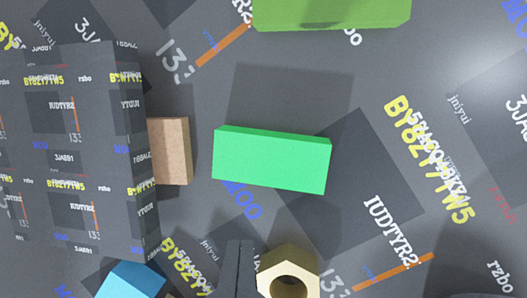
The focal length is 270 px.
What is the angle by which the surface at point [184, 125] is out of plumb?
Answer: 2 degrees
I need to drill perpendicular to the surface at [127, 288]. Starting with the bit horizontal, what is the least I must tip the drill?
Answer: 90 degrees
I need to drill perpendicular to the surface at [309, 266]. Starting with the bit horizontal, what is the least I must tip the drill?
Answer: 0 degrees
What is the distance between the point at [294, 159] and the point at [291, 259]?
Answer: 6.5 cm
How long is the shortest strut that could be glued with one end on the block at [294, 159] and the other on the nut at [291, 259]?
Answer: 4.5 cm
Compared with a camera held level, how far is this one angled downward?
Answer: 74 degrees
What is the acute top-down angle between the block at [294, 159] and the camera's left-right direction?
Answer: 6 degrees
